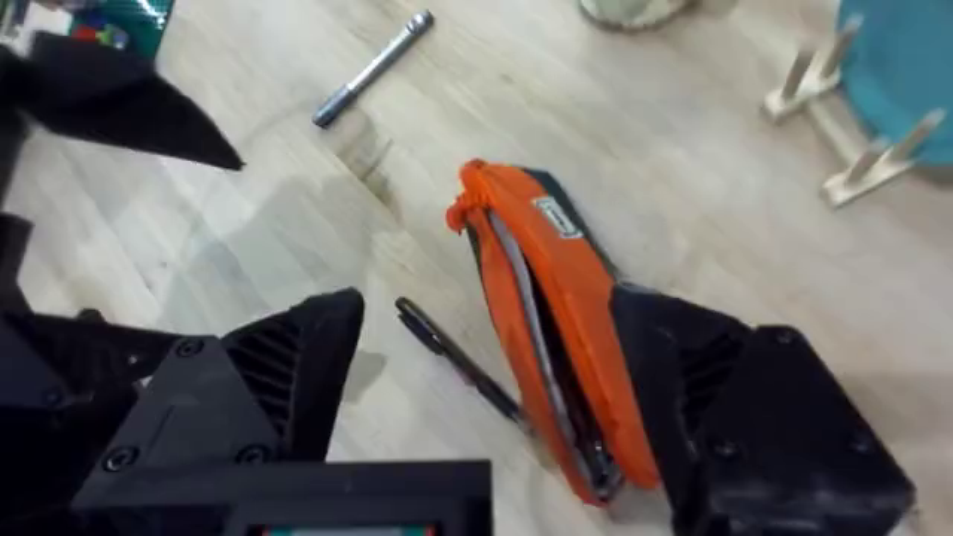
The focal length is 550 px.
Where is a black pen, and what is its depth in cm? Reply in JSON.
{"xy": [453, 358], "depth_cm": 41.1}
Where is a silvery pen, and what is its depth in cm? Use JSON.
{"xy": [373, 70], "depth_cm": 48.5}
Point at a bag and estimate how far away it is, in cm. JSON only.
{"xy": [544, 322], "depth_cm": 30.3}
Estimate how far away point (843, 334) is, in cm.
33.4
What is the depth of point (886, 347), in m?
0.326
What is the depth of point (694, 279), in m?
0.369
